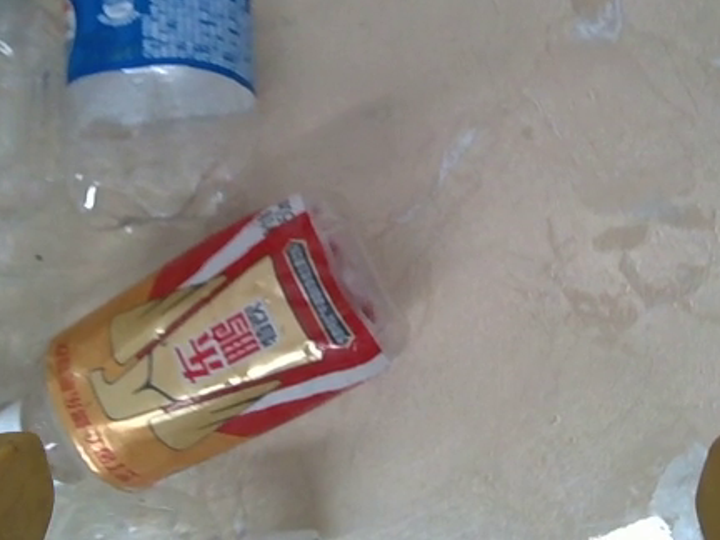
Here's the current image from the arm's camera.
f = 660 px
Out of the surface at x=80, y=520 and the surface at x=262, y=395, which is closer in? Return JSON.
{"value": "surface at x=262, y=395"}
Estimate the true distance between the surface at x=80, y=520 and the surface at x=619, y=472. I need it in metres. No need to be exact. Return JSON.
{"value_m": 0.19}
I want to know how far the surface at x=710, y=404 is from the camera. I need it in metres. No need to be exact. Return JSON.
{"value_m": 0.23}
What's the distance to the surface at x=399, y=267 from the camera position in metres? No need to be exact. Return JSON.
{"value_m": 0.24}
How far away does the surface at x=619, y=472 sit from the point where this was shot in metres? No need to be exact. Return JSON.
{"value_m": 0.23}
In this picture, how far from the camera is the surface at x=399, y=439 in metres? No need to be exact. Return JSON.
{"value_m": 0.24}
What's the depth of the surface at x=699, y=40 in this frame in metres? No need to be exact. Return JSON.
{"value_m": 0.23}
